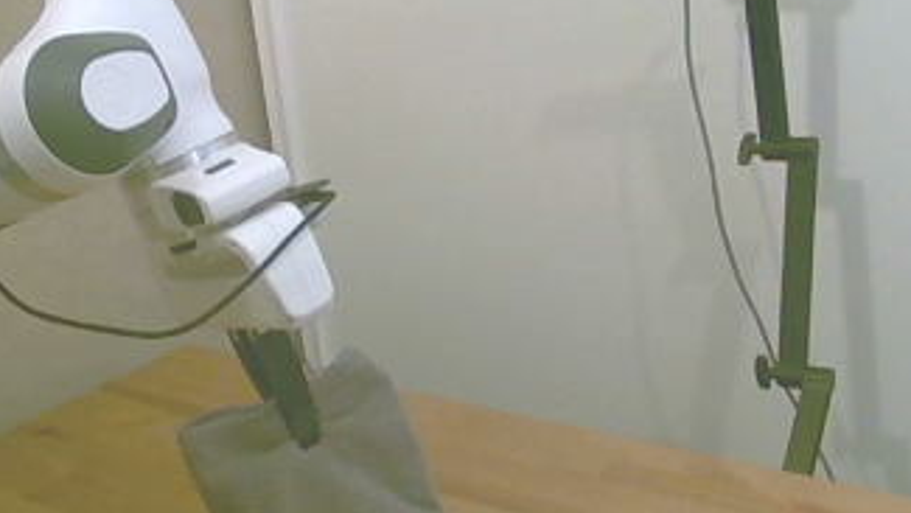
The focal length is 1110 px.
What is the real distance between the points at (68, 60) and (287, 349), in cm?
25.3
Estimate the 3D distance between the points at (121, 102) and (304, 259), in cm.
14.6
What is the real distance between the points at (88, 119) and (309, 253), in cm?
15.8
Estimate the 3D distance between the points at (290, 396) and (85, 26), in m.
0.286
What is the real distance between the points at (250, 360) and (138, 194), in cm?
14.5
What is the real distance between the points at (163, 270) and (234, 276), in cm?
11.9
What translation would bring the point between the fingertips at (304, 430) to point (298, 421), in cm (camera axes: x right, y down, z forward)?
-0.3, -0.8, -1.3
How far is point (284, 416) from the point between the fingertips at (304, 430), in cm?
2.1
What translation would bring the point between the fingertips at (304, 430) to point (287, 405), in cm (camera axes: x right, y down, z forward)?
-1.1, -2.1, -1.9
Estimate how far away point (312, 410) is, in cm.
78.6
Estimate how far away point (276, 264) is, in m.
0.682
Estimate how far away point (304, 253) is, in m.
0.691
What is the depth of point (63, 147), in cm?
63.0
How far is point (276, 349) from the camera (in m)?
0.764
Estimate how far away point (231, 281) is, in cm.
73.4
